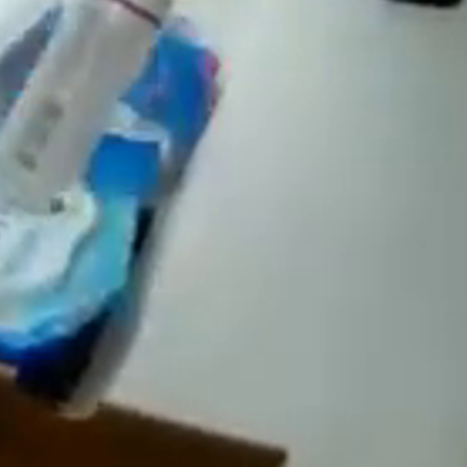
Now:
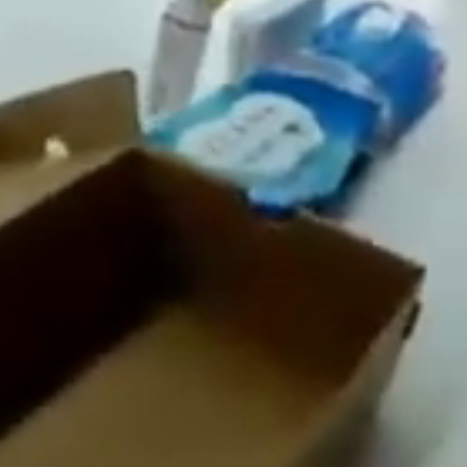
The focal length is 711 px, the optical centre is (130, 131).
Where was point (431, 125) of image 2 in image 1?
[217, 135]
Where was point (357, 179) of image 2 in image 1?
[146, 245]
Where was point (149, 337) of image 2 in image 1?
out of view
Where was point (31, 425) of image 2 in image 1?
out of view
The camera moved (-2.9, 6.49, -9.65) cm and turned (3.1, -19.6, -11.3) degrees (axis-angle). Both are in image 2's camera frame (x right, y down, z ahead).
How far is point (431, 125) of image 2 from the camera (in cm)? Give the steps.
In image 1: (217, 135)
Lens distortion: too large to triangulate
Estimated depth ≈ 52.7 cm
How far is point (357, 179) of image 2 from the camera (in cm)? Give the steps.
In image 1: (146, 245)
Lens distortion: too large to triangulate
Estimated depth ≈ 46.7 cm
